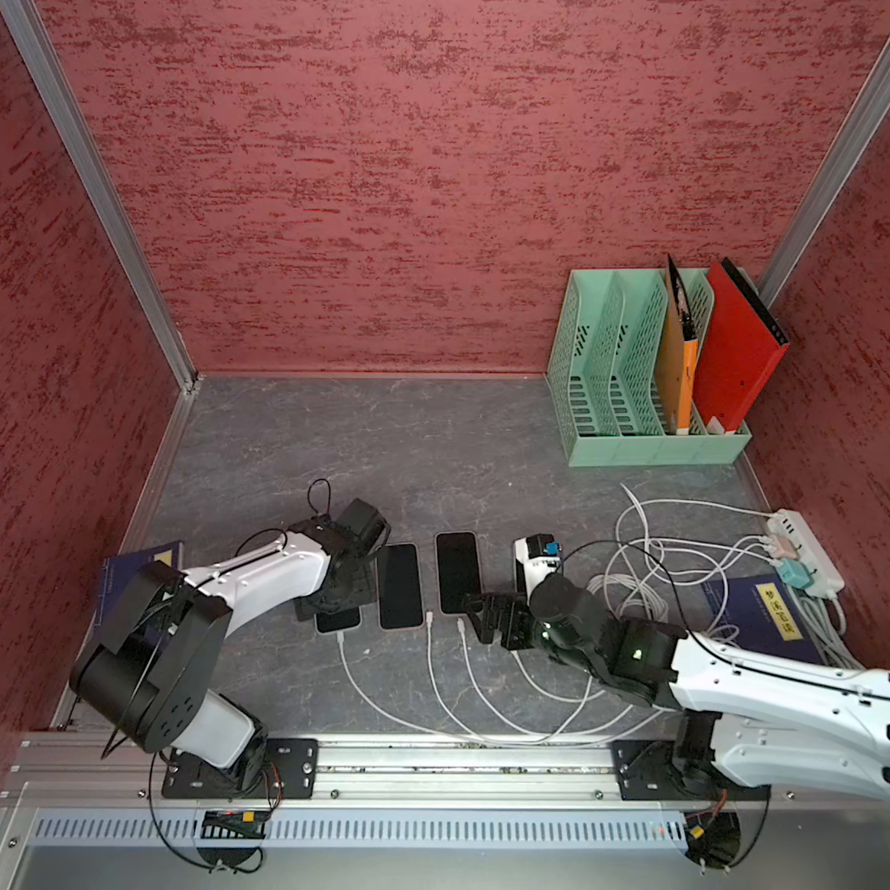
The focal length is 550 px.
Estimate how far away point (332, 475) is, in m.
1.071
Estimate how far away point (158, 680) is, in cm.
44.0
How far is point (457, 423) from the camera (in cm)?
115.2
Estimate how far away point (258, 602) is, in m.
0.543
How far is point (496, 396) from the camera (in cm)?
120.4
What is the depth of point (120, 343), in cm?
101.2
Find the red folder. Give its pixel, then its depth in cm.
(727, 381), 95.0 cm
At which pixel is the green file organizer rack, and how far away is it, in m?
(596, 364), 1.181 m
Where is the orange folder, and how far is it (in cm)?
(678, 394), 95.3 cm
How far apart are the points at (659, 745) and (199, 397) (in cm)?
105.5
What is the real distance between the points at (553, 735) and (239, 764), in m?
0.420
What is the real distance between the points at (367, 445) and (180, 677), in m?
0.701
